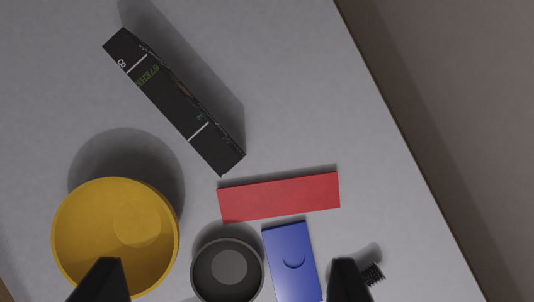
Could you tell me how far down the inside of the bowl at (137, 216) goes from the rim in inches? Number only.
2.2

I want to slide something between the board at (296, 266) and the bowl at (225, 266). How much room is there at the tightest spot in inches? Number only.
0.4

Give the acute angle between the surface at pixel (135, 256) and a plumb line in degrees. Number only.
47

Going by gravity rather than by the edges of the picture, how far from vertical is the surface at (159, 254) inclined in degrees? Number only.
42

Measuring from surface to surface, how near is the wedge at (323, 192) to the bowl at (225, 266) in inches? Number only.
0.7

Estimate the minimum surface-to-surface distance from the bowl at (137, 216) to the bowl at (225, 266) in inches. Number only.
1.0

